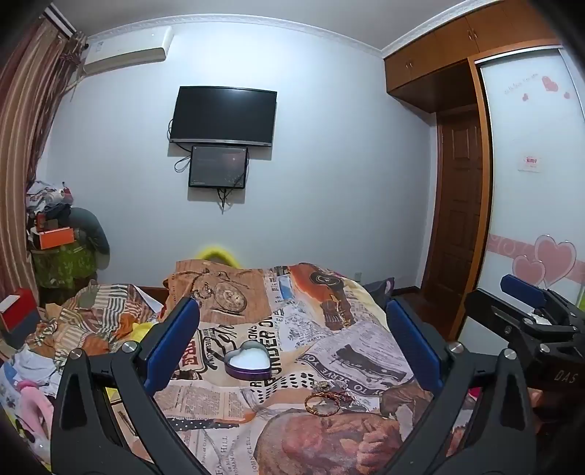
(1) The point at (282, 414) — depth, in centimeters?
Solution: ~26 cm
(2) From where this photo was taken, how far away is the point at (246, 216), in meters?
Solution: ~1.60 m
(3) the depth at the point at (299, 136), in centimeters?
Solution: ~159 cm
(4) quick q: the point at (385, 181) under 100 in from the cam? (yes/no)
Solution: yes
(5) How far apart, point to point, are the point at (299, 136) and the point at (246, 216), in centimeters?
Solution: ~72 cm
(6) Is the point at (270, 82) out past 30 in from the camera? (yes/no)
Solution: yes
